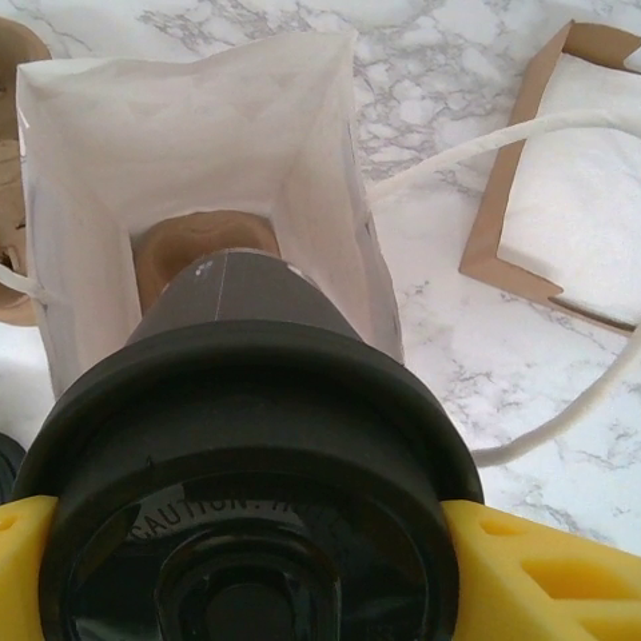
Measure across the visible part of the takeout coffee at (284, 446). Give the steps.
True size ≈ 7.3 cm
Endpoints: (31, 446), (465, 446)
Apparent size = 465 - 31 = 434 px
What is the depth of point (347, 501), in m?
0.076
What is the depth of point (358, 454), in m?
0.074
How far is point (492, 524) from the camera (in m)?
0.080
